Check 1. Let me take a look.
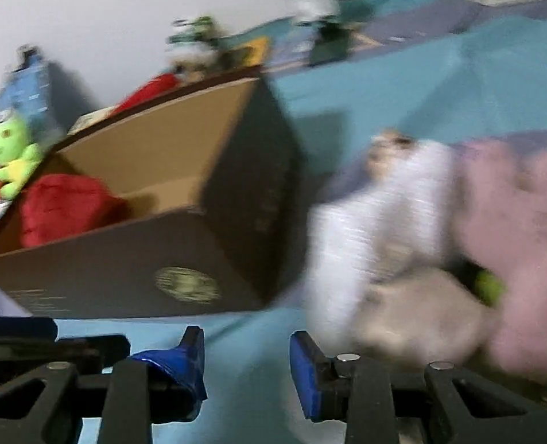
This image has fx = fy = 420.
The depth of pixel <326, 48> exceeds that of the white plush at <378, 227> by 42.1 centimeters.
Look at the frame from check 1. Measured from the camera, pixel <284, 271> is 33.6 centimeters away.
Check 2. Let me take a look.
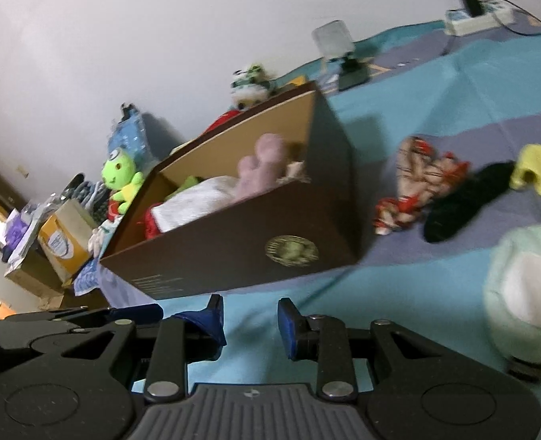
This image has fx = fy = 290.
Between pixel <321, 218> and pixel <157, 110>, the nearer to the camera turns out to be pixel <321, 218>.
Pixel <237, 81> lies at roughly 69.5 centimeters from the camera.
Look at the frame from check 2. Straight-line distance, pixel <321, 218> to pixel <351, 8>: 58.1 centimeters.
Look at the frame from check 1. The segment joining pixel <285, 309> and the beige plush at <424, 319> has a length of 15.6 centimeters.
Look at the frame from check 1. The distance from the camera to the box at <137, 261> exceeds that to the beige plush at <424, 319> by 13.4 centimeters.
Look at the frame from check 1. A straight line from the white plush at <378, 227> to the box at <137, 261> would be 18.4 centimeters long.
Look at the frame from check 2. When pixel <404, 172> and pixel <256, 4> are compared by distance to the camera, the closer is pixel <404, 172>.
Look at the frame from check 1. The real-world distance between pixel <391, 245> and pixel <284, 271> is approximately 15.5 centimeters.
